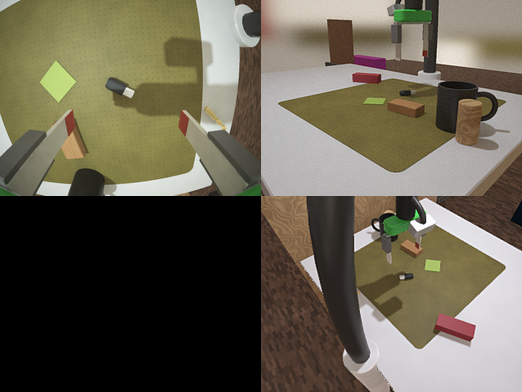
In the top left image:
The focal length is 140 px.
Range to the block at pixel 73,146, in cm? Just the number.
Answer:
22.0
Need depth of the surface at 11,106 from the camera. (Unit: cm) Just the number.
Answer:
21.4
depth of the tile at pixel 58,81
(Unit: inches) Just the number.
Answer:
8.1
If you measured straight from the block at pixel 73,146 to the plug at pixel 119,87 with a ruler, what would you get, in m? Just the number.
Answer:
0.130
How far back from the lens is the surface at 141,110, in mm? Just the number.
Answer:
230
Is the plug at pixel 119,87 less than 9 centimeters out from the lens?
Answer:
No
